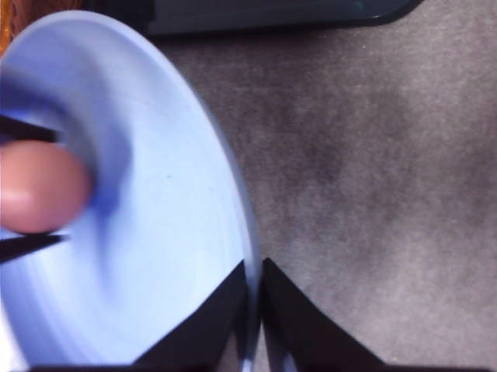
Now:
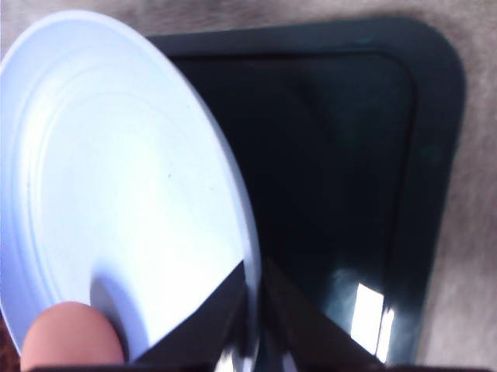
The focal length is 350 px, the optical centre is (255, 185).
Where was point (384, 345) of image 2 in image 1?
out of view
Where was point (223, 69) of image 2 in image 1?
out of view
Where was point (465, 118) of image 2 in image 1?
out of view
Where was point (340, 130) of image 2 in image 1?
out of view
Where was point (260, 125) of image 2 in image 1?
out of view
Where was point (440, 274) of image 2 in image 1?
out of view
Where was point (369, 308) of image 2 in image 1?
out of view
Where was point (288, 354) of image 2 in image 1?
on the gripper
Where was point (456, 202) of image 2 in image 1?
out of view
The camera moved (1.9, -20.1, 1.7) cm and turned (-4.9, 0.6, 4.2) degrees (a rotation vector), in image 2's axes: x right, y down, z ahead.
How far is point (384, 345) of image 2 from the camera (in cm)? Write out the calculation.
Match in image 1: out of view, so can't triangulate
Estimated depth ≈ 11.9 cm
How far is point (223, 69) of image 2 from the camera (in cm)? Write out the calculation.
Match in image 1: out of view, so can't triangulate
Estimated depth ≈ 14.3 cm
